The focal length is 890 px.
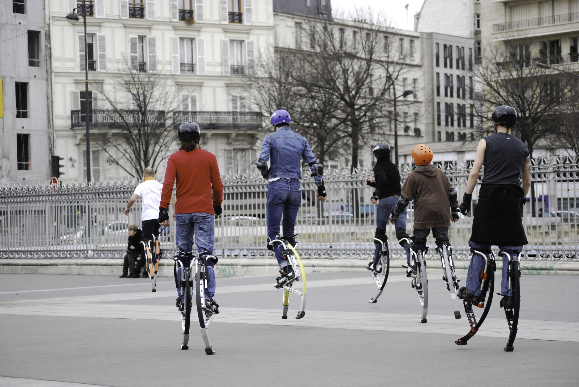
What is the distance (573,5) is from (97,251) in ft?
162

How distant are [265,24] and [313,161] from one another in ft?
171

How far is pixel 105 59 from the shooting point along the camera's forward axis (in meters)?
55.0

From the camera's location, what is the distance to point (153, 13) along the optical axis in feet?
187

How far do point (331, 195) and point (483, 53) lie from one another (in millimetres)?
35861

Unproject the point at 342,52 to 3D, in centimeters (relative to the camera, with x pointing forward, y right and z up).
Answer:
(4372, 260, 694)

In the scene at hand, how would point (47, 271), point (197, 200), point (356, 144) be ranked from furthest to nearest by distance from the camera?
point (356, 144)
point (47, 271)
point (197, 200)

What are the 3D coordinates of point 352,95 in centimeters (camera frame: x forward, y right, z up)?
(4303, 303, 477)

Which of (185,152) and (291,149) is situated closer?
(185,152)

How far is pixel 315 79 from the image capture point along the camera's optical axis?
140ft

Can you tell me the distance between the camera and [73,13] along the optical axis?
40719 mm

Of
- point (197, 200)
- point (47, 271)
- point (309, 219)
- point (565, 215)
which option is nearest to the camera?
point (197, 200)

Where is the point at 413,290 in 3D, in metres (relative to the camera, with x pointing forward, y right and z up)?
(12.48, 1.74, -1.37)

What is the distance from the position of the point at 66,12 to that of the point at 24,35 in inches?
129

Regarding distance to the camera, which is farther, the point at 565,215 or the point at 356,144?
the point at 356,144

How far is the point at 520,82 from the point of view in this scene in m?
42.4

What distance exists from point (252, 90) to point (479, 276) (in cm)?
5174

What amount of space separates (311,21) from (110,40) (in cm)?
1557

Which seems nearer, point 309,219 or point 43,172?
point 309,219

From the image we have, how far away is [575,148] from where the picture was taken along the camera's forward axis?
3822 centimetres

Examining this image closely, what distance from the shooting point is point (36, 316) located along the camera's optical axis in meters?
10.7

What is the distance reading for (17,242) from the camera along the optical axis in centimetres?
2244

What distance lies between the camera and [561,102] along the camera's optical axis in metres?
39.9
